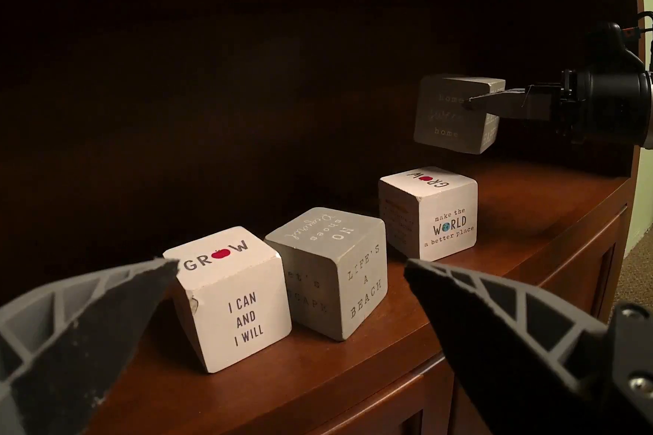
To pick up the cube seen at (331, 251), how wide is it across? Best guess: 9.0 centimetres.
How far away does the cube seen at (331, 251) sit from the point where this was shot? Estimated at 26.8 centimetres.
